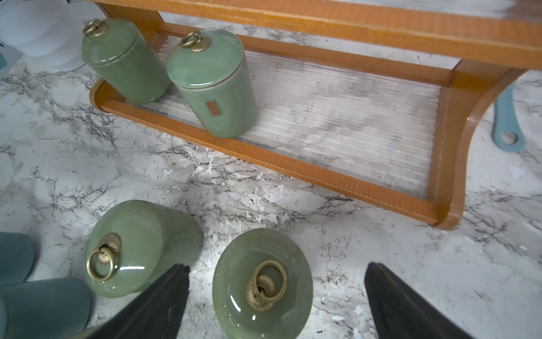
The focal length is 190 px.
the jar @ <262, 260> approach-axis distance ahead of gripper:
2.9 centimetres
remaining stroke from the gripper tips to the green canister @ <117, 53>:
18.6 centimetres
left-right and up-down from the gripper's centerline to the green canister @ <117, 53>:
left 18.0 centimetres / up 10.1 centimetres
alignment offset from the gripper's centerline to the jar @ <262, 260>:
left 0.7 centimetres / down 2.5 centimetres
